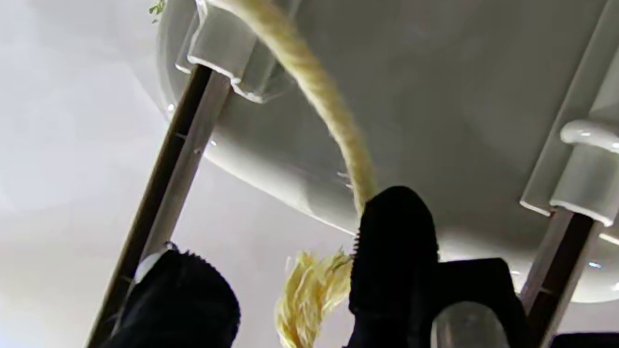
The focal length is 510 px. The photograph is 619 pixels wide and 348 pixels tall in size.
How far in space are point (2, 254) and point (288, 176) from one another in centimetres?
43.2

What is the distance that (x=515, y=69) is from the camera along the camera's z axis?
5.22 inches

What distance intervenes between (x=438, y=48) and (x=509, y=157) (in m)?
0.035

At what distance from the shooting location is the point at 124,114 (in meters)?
0.467

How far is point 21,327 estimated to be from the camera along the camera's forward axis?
47.4 centimetres

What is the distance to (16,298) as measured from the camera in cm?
47.7

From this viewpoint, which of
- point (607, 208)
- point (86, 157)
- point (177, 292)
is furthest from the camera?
point (86, 157)

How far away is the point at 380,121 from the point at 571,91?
0.167 ft

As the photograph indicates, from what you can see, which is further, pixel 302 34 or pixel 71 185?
pixel 71 185

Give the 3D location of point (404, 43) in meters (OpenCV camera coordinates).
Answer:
(0.026, -0.035, 0.138)

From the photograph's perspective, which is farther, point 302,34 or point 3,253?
point 3,253

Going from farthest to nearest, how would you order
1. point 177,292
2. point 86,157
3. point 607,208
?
point 86,157 → point 607,208 → point 177,292

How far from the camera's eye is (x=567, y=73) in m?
0.130

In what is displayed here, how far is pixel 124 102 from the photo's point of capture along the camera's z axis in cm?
46.9

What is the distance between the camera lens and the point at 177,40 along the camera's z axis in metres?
0.154

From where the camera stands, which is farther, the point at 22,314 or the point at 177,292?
the point at 22,314

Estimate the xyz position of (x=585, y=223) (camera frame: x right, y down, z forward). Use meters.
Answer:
(0.069, 0.012, 0.118)

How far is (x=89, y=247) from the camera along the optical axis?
0.464 meters

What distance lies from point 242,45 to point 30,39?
1.452 ft

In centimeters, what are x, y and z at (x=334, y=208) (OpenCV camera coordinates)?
(0.8, 1.0, 14.5)

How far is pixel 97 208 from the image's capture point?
0.465m

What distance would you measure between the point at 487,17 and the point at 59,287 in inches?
17.53

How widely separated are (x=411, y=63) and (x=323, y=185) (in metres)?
0.041
